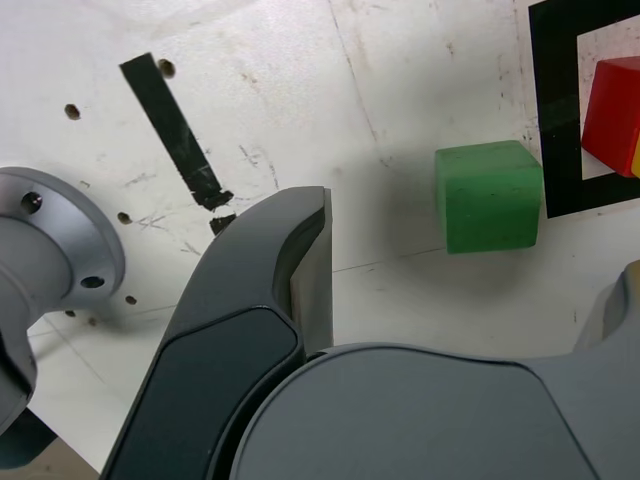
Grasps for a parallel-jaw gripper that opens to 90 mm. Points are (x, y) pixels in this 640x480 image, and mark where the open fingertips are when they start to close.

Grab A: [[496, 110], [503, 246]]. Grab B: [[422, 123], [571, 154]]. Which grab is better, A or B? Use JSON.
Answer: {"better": "A", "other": "slips"}

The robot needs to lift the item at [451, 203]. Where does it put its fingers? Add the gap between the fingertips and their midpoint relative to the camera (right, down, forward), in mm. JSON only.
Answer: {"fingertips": [[411, 156], [550, 191]], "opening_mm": 72, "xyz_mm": [82, -33, 194]}

